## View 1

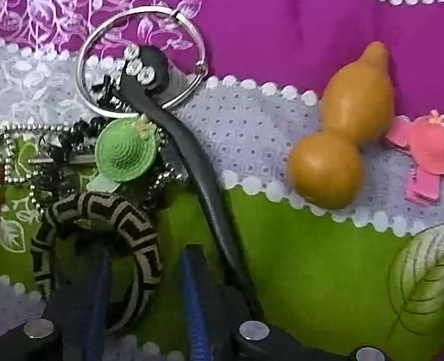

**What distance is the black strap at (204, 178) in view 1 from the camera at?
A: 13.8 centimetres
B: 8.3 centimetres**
A: 13.8 centimetres

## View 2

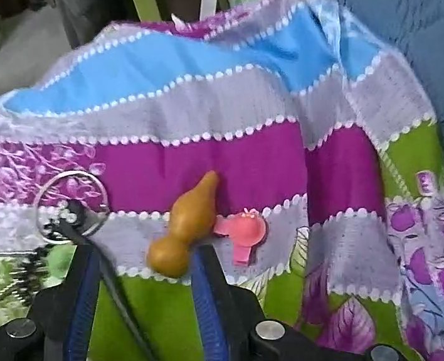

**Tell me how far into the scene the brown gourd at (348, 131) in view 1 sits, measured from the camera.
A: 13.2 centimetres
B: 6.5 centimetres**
A: 13.2 centimetres

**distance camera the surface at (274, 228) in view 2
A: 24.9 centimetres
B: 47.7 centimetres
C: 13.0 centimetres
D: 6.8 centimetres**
A: 24.9 centimetres

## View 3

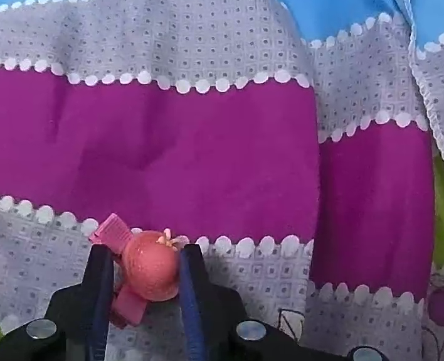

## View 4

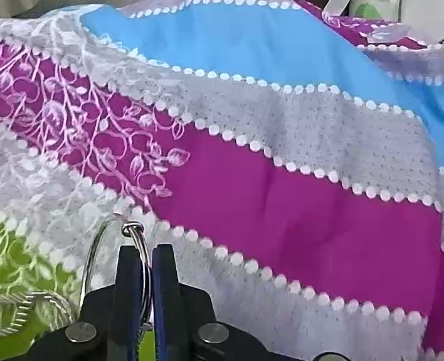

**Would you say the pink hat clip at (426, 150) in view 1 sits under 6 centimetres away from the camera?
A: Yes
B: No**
B: No

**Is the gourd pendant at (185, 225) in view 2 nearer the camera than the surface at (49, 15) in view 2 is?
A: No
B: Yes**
B: Yes

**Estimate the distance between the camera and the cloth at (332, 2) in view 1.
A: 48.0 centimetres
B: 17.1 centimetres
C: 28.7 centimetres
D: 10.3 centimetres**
B: 17.1 centimetres

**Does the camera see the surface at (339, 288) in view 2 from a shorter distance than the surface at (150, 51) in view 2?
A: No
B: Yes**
B: Yes

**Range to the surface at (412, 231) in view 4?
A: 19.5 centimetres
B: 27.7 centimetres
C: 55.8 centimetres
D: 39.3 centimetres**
A: 19.5 centimetres

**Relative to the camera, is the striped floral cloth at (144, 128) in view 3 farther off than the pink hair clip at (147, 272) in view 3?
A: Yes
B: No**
A: Yes

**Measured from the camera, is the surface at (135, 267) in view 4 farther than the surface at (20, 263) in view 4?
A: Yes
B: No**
B: No

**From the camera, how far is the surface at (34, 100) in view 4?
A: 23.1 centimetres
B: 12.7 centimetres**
A: 23.1 centimetres

